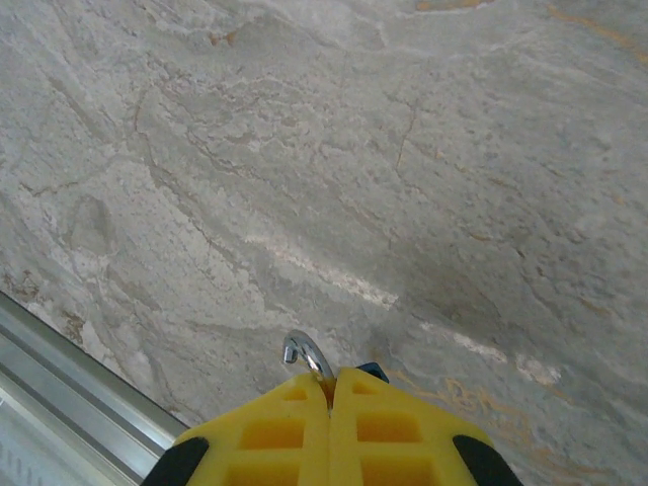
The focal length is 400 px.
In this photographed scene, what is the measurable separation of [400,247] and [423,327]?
0.090 ft

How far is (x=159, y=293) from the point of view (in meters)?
0.179

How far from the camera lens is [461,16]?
10.6cm

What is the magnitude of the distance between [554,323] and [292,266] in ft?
0.281

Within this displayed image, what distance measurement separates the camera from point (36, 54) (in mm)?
182

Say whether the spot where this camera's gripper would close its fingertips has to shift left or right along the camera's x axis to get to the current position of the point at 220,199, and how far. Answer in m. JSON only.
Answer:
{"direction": "left", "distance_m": 0.042}

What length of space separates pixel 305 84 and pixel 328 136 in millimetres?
19

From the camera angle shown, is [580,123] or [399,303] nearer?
[580,123]

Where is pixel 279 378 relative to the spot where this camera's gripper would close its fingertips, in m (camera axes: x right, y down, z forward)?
(-0.019, 0.018, 0.064)

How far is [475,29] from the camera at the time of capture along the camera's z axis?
0.105m

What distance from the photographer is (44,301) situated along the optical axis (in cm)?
21.9

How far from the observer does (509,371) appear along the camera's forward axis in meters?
0.119

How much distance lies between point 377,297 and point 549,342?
5.2 centimetres

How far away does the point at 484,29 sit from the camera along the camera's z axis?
0.104 meters

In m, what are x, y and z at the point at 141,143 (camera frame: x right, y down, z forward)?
(-0.078, -0.042, 0.165)

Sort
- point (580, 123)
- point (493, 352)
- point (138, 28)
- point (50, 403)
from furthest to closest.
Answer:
point (50, 403), point (138, 28), point (493, 352), point (580, 123)

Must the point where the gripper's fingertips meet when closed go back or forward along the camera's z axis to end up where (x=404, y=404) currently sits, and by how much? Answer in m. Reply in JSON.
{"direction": "back", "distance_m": 0.020}

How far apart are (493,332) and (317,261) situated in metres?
0.061

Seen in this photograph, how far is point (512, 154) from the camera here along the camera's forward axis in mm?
108

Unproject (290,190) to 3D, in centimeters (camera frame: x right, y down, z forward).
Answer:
(-1.3, -1.8, 13.9)

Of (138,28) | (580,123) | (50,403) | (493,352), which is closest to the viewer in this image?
(580,123)

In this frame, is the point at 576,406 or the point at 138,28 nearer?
the point at 576,406

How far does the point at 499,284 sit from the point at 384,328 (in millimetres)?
40

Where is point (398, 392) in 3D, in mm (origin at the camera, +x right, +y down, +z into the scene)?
(15, 30, 80)

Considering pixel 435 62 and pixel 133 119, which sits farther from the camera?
pixel 133 119

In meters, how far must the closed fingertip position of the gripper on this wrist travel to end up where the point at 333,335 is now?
0.050

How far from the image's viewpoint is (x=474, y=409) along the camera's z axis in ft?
0.415
